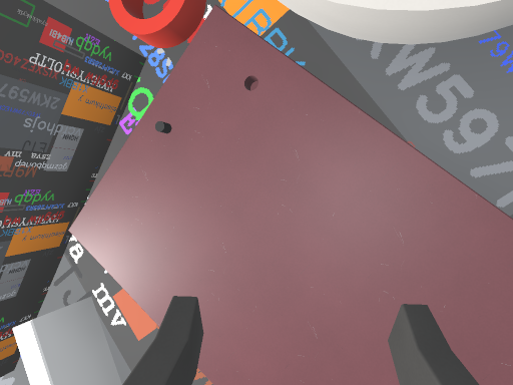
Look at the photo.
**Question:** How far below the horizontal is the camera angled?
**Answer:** Around 72°

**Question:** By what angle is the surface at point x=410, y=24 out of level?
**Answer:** Around 86°

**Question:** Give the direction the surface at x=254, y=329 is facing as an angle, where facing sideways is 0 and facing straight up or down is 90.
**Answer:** Around 90°

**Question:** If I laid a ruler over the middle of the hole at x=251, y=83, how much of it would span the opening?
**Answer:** Around 0.3 in

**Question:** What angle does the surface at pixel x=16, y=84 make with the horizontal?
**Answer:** Around 90°

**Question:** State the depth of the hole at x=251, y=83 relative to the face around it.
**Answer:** Around 0.4 in

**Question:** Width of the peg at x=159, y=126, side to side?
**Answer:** Around 0.2 in

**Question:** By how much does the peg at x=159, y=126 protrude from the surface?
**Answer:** Around 0.3 in

